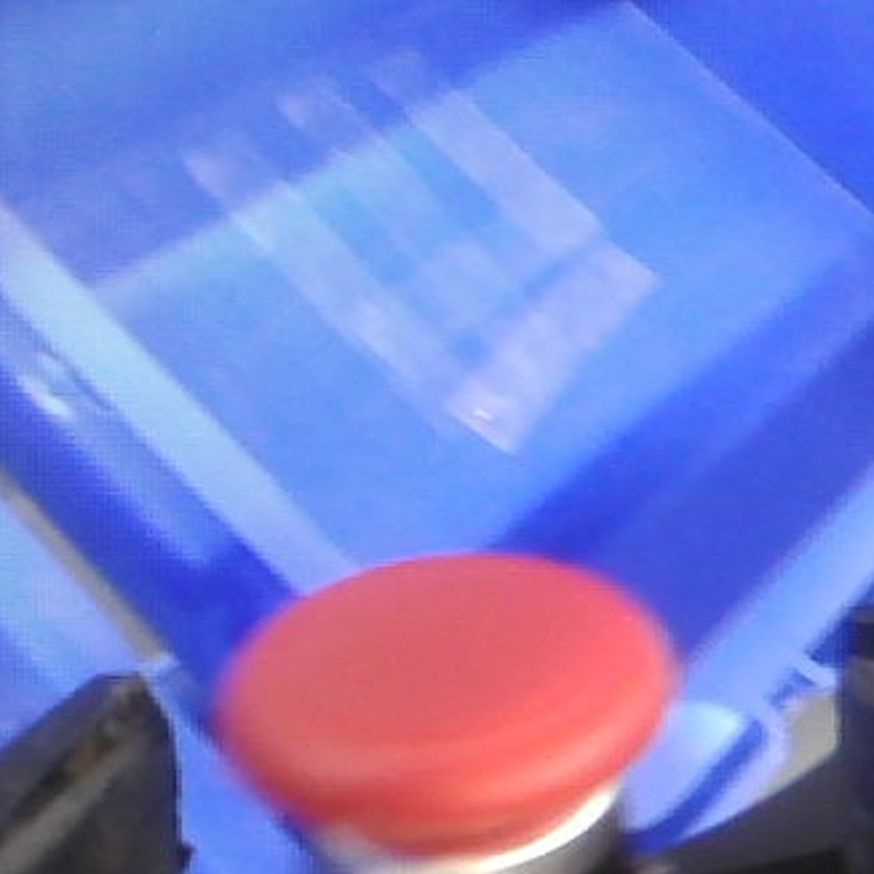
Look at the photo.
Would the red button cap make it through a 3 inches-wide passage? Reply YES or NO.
YES
